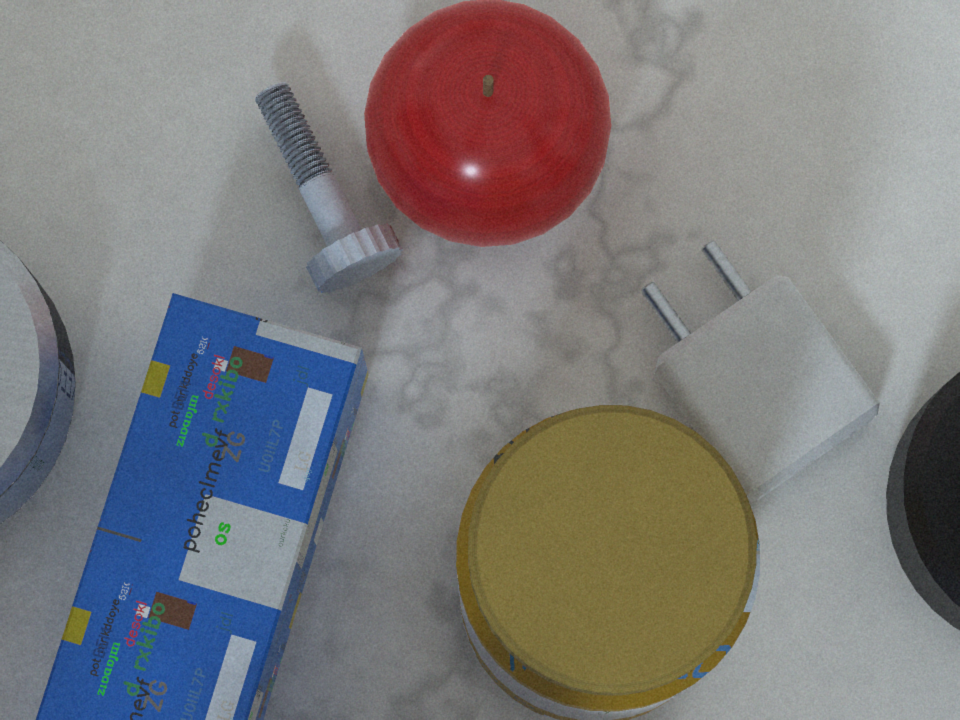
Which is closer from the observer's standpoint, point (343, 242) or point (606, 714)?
point (606, 714)

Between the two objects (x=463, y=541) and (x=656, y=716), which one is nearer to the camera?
(x=463, y=541)

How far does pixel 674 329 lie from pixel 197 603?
14.0 cm

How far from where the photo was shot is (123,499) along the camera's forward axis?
61.6cm

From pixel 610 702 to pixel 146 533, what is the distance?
0.128 metres

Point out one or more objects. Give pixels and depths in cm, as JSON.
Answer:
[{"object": "plug", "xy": [761, 379], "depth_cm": 64.5}, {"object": "jar", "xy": [605, 563], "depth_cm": 53.9}]

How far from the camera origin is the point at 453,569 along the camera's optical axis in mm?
653

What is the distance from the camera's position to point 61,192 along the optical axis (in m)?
0.670

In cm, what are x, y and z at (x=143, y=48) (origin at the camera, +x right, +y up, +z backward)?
(-8.8, 8.2, -67.7)

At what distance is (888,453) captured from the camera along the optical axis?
658mm

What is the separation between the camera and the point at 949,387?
24.73 inches

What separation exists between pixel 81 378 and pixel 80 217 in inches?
1.67

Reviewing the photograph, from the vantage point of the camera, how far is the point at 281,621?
0.620 meters

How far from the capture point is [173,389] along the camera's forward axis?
62.0 centimetres

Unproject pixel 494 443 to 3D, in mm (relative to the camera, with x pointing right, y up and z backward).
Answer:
(4, -21, -658)

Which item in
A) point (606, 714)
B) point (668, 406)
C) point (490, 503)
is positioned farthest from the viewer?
point (668, 406)

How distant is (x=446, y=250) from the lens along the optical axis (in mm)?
667

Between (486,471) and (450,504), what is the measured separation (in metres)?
0.095
